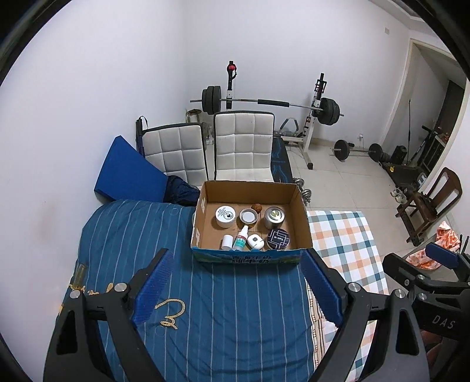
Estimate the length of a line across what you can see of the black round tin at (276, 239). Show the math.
True size ~ 7.8 cm
Endpoints: (266, 239), (290, 239)
Size in the image = 290 - 266 = 24 px
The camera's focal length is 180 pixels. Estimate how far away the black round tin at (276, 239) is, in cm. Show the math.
Depth = focal length * true size / size in the image = 180 * 7.8 / 24 = 58.5 cm
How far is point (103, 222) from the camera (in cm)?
54.3
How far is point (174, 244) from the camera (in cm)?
57.1
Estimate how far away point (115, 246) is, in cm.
51.1
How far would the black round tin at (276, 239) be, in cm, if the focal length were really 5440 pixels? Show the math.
Depth = focal length * true size / size in the image = 5440 * 7.8 / 24 = 1768.0 cm
